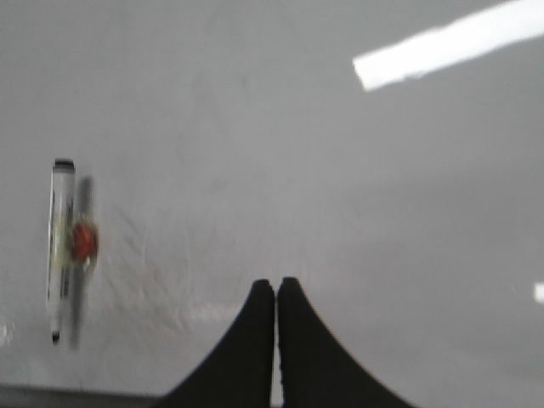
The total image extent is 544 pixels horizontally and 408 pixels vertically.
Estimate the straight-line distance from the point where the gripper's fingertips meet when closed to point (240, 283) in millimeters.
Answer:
148

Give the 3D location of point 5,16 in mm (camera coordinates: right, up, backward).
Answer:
(-276, 183, -427)

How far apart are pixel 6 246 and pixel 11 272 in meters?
0.025

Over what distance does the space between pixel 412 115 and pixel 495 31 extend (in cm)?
5.5

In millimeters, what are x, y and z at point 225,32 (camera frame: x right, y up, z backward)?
(-35, 114, -293)

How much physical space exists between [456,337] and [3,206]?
1.288ft

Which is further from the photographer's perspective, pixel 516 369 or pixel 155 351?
pixel 155 351

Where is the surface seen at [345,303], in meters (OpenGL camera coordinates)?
(0.039, -0.060, -0.229)

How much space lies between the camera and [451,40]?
22.0cm

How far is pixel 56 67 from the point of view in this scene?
37.7 centimetres

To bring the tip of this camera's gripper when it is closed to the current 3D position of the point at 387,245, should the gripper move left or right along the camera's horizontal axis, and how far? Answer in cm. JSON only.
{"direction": "right", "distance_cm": 5.9}

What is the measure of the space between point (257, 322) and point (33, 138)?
37.3cm

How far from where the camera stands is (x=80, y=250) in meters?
0.327

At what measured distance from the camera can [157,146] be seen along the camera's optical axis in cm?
31.0

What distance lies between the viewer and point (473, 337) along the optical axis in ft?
0.653

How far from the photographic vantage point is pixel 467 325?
0.201 meters

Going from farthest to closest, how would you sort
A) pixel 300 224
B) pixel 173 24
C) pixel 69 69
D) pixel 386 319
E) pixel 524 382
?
pixel 69 69
pixel 173 24
pixel 300 224
pixel 386 319
pixel 524 382

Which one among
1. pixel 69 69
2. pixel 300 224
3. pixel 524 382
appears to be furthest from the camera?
pixel 69 69

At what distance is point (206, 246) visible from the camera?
0.912 ft

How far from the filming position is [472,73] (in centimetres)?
21.3

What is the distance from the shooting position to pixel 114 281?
313 mm

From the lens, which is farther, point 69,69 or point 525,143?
point 69,69

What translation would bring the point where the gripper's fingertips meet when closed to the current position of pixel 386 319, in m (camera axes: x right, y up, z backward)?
(0.057, -0.033, -0.101)

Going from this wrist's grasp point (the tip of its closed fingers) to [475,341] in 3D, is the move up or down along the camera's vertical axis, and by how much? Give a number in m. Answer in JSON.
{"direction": "down", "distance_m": 0.037}

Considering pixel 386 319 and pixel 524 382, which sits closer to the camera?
pixel 524 382

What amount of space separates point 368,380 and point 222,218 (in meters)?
0.214

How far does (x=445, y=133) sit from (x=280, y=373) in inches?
6.60
